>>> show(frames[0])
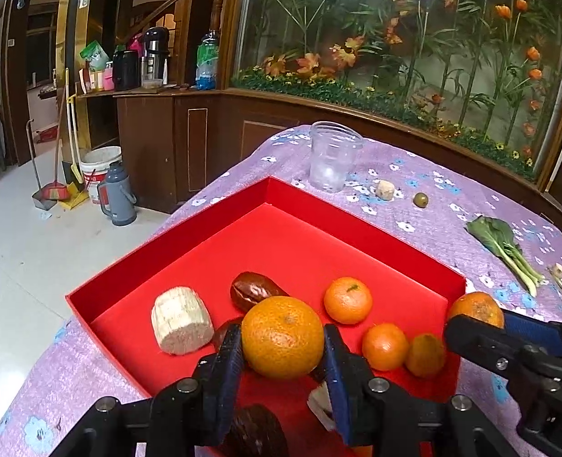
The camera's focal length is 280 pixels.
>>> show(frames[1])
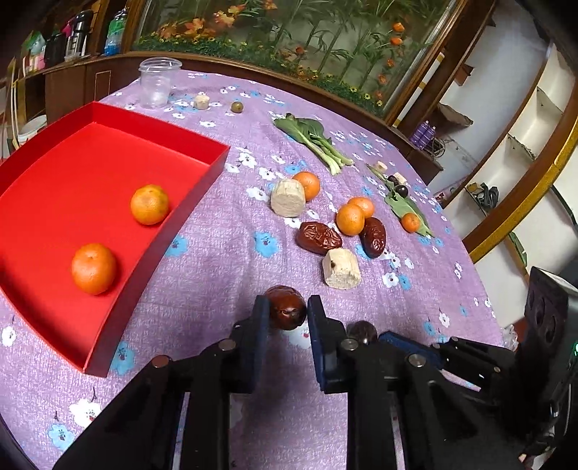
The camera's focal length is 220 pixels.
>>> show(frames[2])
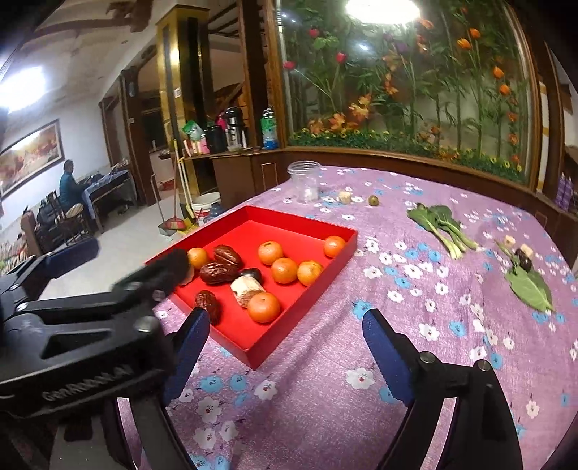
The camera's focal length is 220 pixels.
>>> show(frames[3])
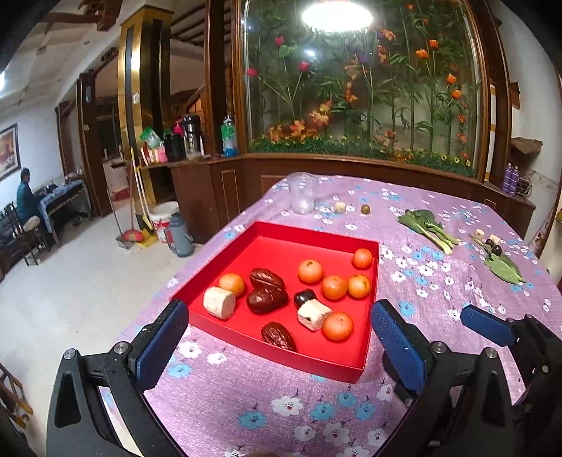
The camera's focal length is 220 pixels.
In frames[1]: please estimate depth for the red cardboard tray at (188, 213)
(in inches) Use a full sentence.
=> The z-distance from the camera to the red cardboard tray at (188, 213) is 7.0 inches.
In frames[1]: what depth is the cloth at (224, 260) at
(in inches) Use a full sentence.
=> The camera's distance to the cloth at (224, 260) comes out to 6.7 inches.
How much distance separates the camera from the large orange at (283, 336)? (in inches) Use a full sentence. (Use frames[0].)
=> The distance between the lens and the large orange at (283, 336) is 3.9 inches.
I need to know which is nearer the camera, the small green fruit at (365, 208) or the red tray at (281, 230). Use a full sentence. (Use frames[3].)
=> Between the small green fruit at (365, 208) and the red tray at (281, 230), the lens is nearest to the red tray.
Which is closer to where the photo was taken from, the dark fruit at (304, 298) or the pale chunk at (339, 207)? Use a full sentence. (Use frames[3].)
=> Checking the dark fruit at (304, 298) against the pale chunk at (339, 207), the one with less depth is the dark fruit.
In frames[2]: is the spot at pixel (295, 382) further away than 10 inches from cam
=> No
